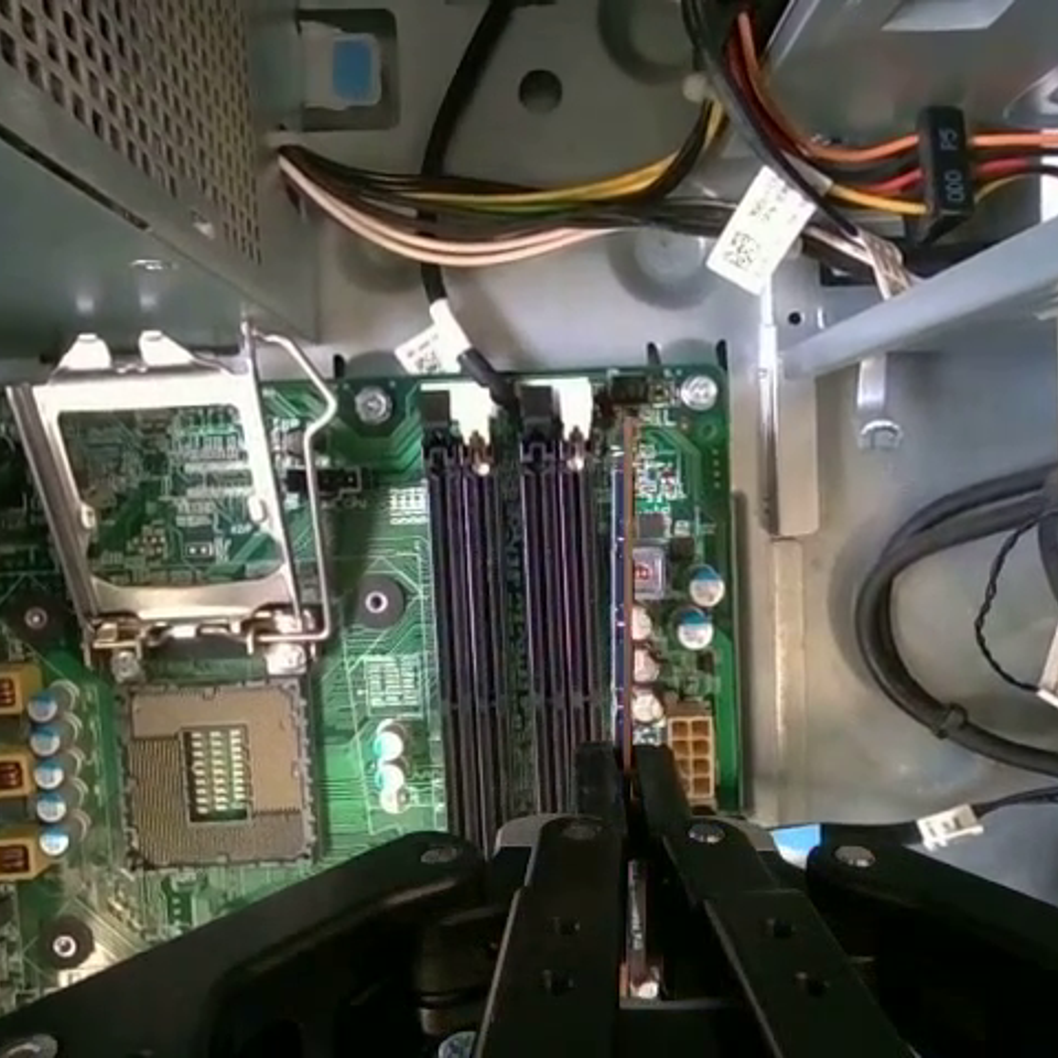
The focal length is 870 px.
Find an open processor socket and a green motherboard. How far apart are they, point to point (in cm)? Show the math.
Open processor socket: at (221, 772), depth: about 19.4 cm
Green motherboard: at (375, 598), depth: about 19.3 cm
Gap across the image: about 5.2 cm
Depth gap = 19.4 - 19.3 = 0.1 cm
Total distance = sqrt(gap across the image^2 + depth gap^2) = sqrt(5.2^2 + 0.1^2) = 5.2 cm
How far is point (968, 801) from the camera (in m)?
0.216
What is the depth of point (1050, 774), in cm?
20.0
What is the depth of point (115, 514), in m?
0.189
